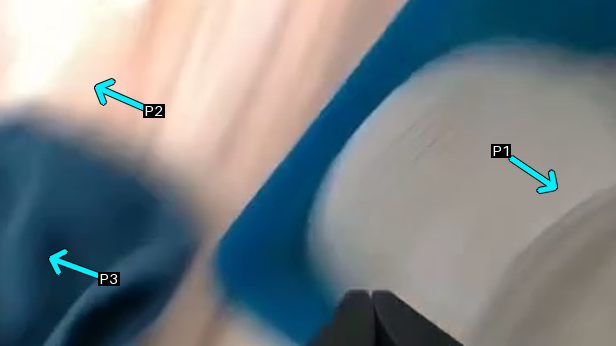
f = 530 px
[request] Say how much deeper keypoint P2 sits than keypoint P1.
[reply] The additional distance from the camera to keypoint P2, beyond keypoint P1, is 0.108 metres.
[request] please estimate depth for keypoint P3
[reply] Seen from the camera, keypoint P3 lies at a depth of 0.256 metres.
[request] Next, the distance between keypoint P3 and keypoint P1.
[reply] The actual distance between keypoint P3 and keypoint P1 is close to 0.225 metres.
